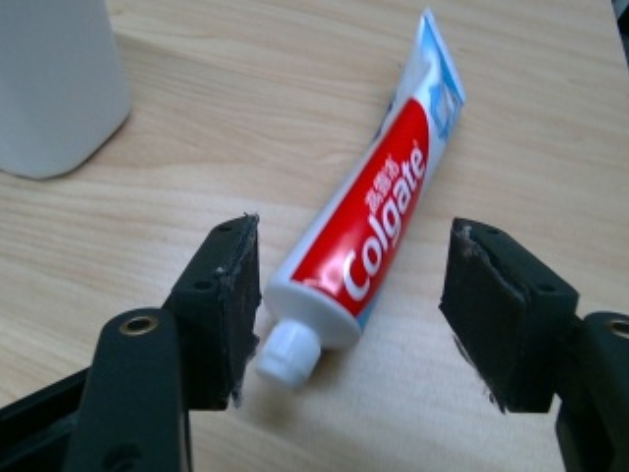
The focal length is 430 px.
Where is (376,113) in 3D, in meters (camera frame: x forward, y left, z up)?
(0.246, -0.036, 0.071)

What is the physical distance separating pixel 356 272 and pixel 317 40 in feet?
0.656

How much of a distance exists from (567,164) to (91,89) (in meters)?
0.246

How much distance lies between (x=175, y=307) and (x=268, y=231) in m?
0.119

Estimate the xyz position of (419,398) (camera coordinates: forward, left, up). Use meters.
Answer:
(0.156, -0.039, -0.060)

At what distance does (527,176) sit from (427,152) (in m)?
0.085

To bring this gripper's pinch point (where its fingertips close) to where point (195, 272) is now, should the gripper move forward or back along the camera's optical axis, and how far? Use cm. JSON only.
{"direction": "back", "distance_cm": 3.3}

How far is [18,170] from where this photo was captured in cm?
18.4

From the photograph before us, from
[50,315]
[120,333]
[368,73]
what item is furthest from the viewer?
[368,73]

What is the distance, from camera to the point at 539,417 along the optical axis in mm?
157

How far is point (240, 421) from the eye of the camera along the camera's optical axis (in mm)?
146

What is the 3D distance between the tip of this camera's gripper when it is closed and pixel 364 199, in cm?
4.7

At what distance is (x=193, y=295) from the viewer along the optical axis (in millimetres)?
73

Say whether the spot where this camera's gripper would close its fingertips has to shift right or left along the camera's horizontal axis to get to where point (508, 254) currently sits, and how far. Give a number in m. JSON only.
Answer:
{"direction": "right", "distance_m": 0.028}

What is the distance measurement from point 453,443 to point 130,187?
0.171 m

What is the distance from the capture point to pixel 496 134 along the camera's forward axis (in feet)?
0.807

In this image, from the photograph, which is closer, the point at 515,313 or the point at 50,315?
the point at 515,313

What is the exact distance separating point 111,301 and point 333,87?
0.562 feet

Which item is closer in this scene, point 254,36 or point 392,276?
point 392,276

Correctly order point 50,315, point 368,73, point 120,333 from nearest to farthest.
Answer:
1. point 120,333
2. point 50,315
3. point 368,73

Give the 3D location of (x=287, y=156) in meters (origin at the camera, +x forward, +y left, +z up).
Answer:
(0.219, 0.013, 0.041)

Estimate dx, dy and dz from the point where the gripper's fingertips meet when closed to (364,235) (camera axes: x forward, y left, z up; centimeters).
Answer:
(3.5, -0.8, 0.7)

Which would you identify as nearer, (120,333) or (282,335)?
(120,333)

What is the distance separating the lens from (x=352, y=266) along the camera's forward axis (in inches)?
5.54

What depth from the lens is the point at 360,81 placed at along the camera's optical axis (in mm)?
262

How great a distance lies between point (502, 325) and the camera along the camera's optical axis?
7.9 centimetres

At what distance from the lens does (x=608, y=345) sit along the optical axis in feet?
0.208
